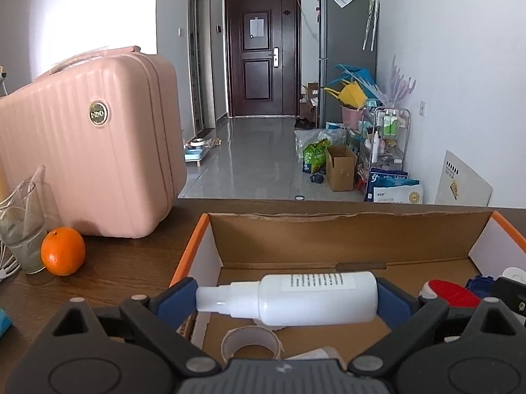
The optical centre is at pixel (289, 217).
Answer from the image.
- With axes x right, y down, z forward, give the vector in millimeters that goes from the camera to the white plastic spray bottle.
= (1, 40, 124)
